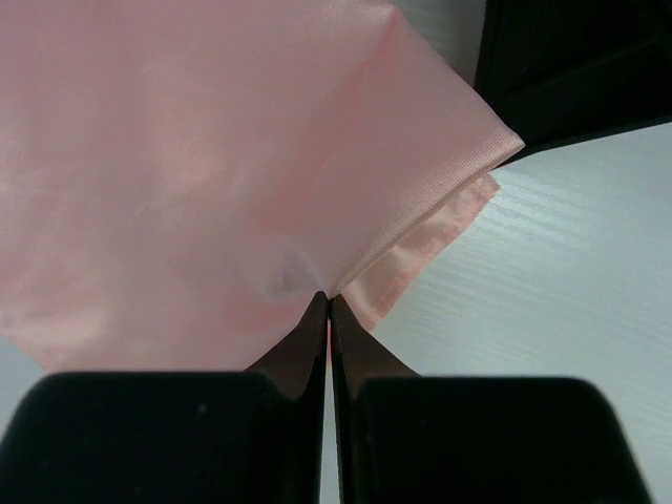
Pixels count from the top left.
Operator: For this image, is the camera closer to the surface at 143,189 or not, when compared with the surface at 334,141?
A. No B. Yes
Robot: A
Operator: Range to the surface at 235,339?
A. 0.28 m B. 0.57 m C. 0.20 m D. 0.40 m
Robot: C
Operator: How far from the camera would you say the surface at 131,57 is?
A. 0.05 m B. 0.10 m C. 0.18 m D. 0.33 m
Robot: C
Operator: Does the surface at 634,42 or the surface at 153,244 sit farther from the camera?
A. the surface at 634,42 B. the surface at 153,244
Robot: B
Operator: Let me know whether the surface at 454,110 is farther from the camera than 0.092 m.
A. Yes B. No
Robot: A
